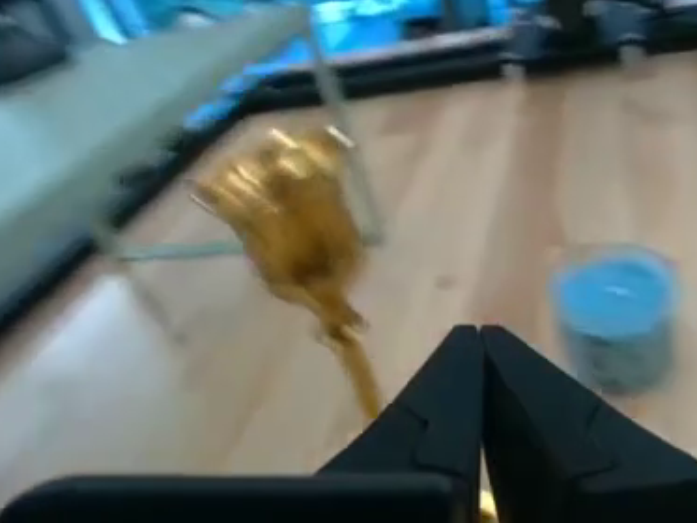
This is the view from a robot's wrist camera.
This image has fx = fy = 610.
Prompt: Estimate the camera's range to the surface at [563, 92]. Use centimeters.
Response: 52.5 cm

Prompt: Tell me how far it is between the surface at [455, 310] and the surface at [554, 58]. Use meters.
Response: 0.353 m

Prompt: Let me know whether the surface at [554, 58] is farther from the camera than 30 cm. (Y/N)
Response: Y

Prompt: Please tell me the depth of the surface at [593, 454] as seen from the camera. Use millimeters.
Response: 59 mm

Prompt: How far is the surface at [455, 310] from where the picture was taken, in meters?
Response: 0.320 m

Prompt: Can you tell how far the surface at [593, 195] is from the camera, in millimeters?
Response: 371 mm

